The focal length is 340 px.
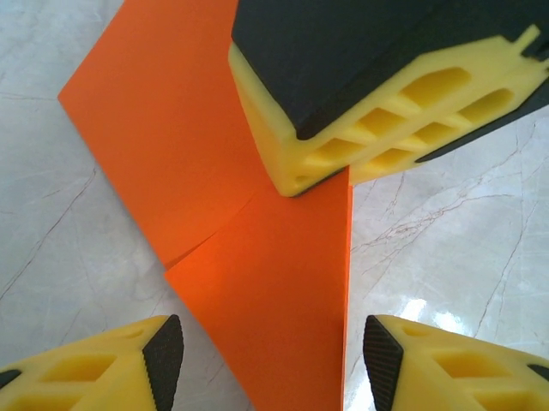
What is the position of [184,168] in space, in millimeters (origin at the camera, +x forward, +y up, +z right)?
(125, 14, -32)

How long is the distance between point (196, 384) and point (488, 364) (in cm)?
9.8

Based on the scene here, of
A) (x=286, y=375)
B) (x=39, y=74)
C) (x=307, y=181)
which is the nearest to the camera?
(x=307, y=181)

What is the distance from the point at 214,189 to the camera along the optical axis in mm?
120

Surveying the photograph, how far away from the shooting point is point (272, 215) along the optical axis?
0.345ft

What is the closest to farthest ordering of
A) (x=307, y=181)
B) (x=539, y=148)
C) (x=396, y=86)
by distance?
(x=396, y=86), (x=307, y=181), (x=539, y=148)

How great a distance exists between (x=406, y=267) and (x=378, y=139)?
102 millimetres

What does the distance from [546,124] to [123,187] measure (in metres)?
0.237

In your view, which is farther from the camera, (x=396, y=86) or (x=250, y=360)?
(x=250, y=360)

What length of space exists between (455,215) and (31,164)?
0.196m

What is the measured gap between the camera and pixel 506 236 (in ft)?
0.549

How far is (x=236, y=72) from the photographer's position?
76 mm

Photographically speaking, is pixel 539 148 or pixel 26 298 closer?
pixel 26 298

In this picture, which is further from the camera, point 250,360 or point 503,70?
point 250,360

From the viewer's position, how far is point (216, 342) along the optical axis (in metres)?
0.124

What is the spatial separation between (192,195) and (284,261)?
4.5 centimetres

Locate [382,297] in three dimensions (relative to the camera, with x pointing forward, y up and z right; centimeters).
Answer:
(14.6, -4.0, 4.9)

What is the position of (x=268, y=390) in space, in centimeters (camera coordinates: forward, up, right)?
(11.4, -6.3, 0.0)

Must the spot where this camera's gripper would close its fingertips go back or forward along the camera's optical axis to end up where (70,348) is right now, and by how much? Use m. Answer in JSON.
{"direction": "back", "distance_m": 0.021}

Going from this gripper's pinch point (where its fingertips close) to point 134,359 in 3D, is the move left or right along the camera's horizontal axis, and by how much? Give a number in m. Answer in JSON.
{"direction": "left", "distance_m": 0.028}

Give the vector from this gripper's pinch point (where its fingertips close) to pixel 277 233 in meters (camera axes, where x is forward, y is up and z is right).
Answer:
(0.011, 0.027, 0.002)

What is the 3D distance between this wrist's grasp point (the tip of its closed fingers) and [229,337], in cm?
3.4

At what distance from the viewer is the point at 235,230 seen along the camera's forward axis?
0.116 m

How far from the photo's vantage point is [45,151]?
14.3 centimetres

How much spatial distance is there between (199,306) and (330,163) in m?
0.079

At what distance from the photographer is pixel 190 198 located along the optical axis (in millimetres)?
125

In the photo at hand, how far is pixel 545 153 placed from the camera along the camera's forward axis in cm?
19.1
